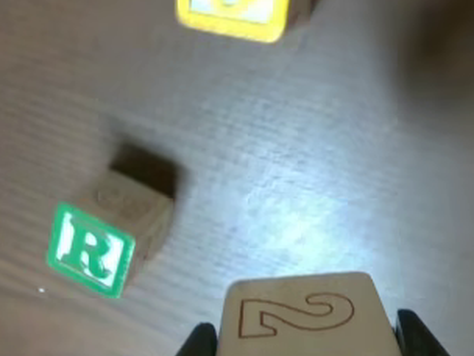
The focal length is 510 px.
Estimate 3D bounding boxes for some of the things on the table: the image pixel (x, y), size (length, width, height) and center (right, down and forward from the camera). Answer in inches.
1. green letter block: [117, 222], [1.3, 1.2, 1.2], [-1.7, 0.7, 7.6] in

